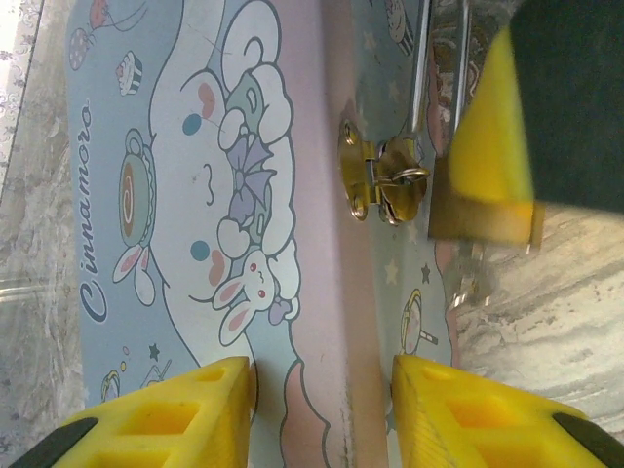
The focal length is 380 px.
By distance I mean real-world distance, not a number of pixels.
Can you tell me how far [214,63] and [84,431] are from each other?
84 millimetres

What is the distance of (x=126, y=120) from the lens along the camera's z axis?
0.12 m

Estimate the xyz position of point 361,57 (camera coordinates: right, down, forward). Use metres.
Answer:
(0.011, -0.039, 0.084)

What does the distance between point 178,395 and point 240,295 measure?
0.086ft

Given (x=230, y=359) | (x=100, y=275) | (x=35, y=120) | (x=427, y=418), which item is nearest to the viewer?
(x=427, y=418)

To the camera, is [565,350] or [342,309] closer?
[342,309]

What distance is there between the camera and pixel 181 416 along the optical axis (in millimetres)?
72

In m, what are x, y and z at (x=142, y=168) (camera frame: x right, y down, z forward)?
(-0.051, -0.020, 0.116)

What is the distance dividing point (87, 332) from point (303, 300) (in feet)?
0.34

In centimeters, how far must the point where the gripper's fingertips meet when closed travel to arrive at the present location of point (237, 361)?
2.0

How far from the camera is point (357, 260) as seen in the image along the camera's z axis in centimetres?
8.0

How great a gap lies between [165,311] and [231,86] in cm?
6.5

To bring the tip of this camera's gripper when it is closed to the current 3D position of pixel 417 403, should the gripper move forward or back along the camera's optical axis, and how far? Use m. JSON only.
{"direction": "back", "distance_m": 0.022}

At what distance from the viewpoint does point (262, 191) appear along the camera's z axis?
0.09m

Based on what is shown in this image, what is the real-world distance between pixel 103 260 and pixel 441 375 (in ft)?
0.37

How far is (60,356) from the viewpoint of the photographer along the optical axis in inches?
13.96

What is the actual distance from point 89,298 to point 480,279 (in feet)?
0.45

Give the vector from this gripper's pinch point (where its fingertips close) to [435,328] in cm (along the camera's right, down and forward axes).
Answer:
(3.6, -0.6, 2.2)

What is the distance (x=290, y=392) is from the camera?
0.269ft

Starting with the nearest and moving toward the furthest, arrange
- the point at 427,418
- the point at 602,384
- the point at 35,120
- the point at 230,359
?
the point at 427,418 < the point at 230,359 < the point at 602,384 < the point at 35,120

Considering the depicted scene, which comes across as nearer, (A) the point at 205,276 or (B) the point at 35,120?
(A) the point at 205,276

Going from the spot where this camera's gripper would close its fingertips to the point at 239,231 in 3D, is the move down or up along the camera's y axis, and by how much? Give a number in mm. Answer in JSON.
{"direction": "up", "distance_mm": 35}

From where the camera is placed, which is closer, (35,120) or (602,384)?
(602,384)

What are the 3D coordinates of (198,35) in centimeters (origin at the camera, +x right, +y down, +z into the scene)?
(-2.9, -5.2, 10.0)

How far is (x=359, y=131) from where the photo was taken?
0.273 feet

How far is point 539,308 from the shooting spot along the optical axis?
11.8 cm

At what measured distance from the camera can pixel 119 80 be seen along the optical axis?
0.12 m
